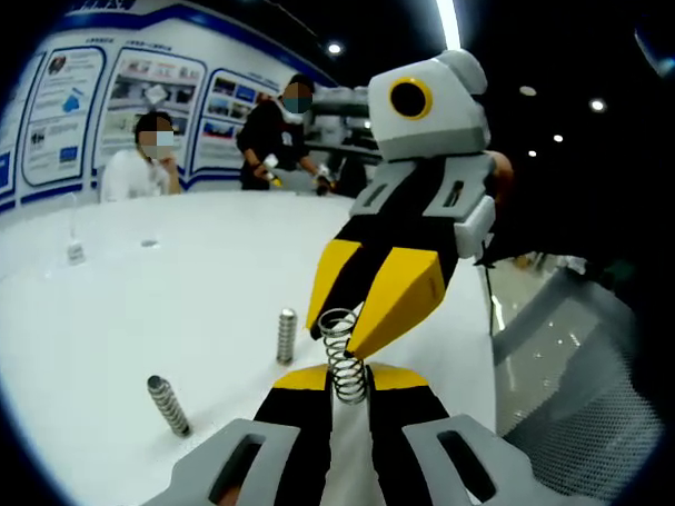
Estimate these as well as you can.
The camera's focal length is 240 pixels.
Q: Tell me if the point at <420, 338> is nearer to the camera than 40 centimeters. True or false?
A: true
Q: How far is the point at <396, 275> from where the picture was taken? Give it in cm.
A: 8.5 centimeters.
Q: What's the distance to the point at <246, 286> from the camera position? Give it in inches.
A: Approximately 12.5 inches.
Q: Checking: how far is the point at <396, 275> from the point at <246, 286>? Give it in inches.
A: Around 11.0 inches, point to point.
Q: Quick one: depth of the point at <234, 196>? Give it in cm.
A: Close to 100.5 centimeters.
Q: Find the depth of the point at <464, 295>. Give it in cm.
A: It's roughly 42.4 centimeters from the lens.
